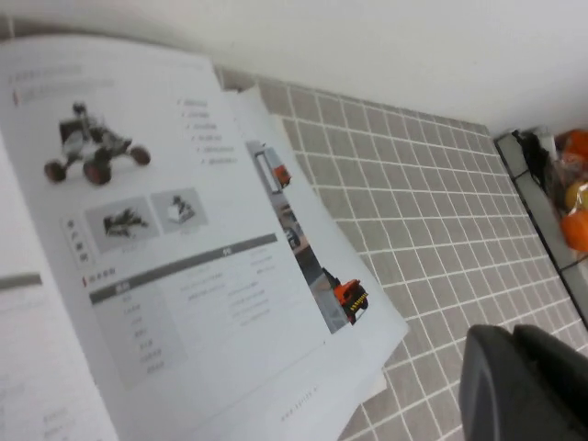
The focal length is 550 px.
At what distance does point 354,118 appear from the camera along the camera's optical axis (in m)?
0.76

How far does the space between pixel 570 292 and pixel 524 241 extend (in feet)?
0.76

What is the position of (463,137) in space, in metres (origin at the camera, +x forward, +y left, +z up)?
(0.993, -0.307, 0.161)

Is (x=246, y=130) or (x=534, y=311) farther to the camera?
(x=534, y=311)

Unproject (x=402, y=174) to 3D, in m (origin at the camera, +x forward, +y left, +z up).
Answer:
(0.784, -0.158, 0.076)

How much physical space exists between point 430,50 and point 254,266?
1.166 ft

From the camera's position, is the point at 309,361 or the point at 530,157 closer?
the point at 309,361

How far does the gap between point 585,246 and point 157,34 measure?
36.58 inches

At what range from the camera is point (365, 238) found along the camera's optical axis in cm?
64.8

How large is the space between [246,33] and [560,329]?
2.287ft

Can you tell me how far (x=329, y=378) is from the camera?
0.49 m

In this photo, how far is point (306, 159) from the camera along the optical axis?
0.64 meters

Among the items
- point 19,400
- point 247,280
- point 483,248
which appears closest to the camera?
point 19,400

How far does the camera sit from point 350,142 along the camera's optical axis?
0.72 m

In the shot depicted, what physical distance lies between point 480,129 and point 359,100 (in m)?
0.39

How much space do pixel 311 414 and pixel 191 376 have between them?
11.8cm

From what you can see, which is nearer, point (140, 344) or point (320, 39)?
point (140, 344)

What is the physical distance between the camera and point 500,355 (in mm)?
96

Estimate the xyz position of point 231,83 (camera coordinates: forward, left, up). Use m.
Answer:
(0.578, 0.062, 0.150)

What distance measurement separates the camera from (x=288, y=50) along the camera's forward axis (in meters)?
0.56

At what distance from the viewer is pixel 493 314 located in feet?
2.51

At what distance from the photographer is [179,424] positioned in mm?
374

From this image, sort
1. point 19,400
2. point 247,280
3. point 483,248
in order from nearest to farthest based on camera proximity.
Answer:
point 19,400 < point 247,280 < point 483,248
